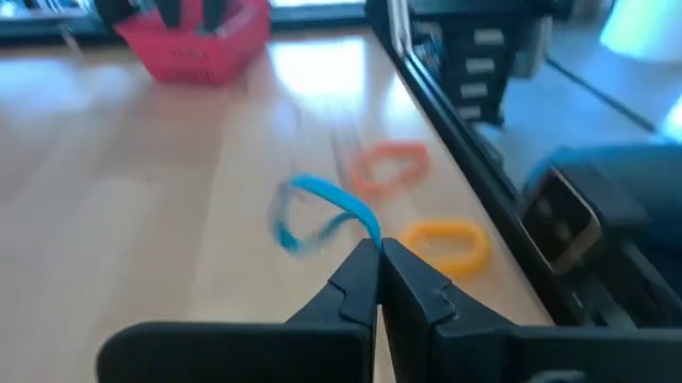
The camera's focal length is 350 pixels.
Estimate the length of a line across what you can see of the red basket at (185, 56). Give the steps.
Real span ≈ 15.1 cm
Opposite edges: (127, 42), (264, 42)
Apparent span = 264 - 127 = 137 px
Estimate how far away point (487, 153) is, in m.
0.276
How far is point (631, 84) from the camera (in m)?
2.102
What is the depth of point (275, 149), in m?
0.286
